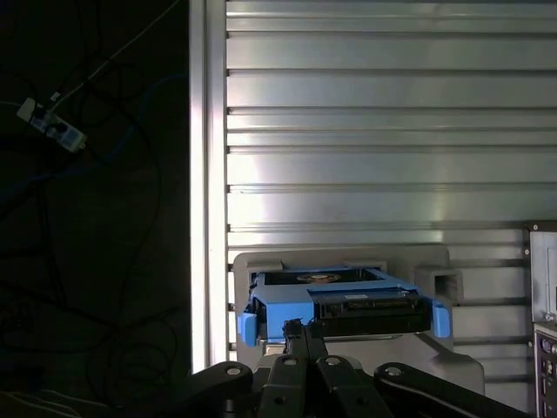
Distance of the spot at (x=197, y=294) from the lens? 34.0 cm
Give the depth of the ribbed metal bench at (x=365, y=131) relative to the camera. 34.7 cm
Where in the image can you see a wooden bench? I can't tell, because I don't see any wooden bench.
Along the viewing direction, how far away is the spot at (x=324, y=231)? 34.5 cm
